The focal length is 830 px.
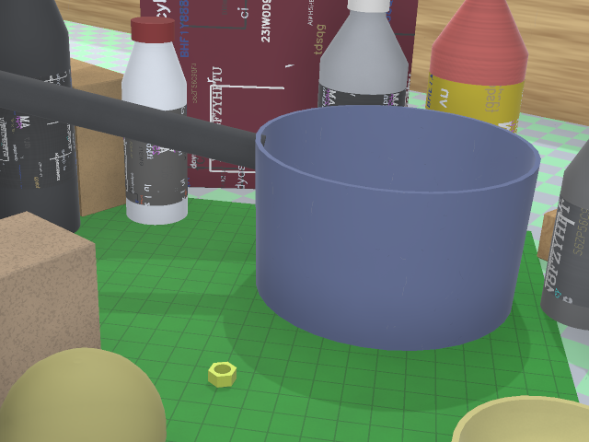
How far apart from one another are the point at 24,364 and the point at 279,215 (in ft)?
0.516

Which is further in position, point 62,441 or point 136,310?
point 136,310

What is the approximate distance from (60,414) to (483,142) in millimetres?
349

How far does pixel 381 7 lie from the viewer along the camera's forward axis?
584mm

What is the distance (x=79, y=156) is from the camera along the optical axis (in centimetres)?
59.7

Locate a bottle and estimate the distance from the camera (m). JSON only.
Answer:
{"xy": [163, 90], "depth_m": 0.571}

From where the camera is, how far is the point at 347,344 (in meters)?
0.467

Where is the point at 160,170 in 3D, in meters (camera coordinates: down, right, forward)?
(-0.036, -0.095, 0.593)

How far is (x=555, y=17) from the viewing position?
0.890m

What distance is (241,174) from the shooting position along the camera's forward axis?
68.0cm

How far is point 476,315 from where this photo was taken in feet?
1.540

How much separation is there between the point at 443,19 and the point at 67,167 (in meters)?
0.553

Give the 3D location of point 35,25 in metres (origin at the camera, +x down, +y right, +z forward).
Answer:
(-0.122, -0.162, 0.520)

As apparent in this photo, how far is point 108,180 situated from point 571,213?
13.10 inches

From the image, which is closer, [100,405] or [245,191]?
[100,405]

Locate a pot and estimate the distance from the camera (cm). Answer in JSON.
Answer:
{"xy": [351, 233], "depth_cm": 44.0}

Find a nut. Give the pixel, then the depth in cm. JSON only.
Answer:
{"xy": [222, 374], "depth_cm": 42.3}

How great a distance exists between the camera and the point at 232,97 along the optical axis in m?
0.654

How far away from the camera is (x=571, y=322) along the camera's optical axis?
0.495 m

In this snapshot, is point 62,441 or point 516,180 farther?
point 516,180
